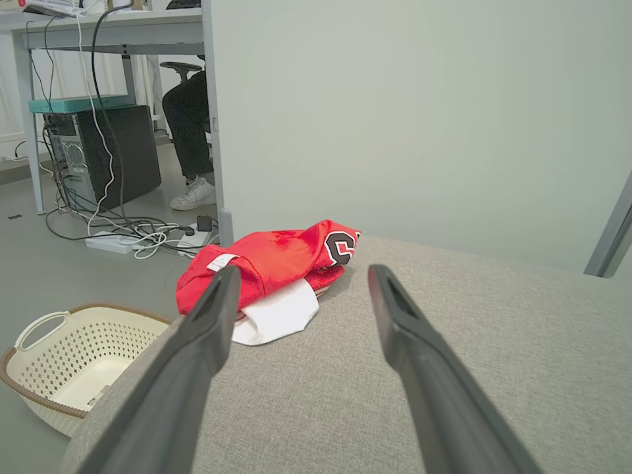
1. Where in the image can you see any garment?
<276, 259>
